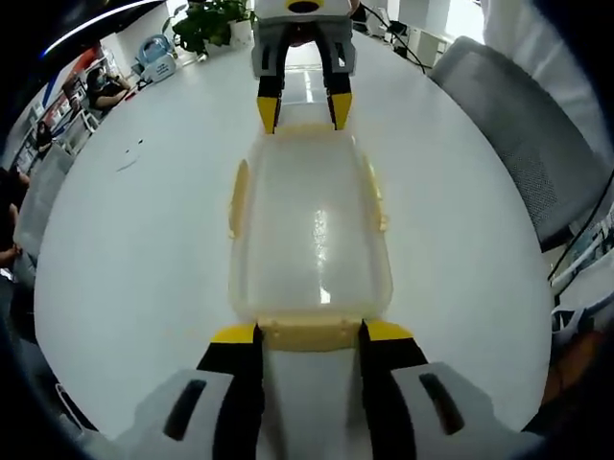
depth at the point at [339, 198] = 6.5 in.
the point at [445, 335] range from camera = 4.5 in.
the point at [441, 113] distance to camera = 9.3 in.
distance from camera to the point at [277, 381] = 4.2 in.
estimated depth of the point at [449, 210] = 6.3 in.
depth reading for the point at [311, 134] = 7.8 in.
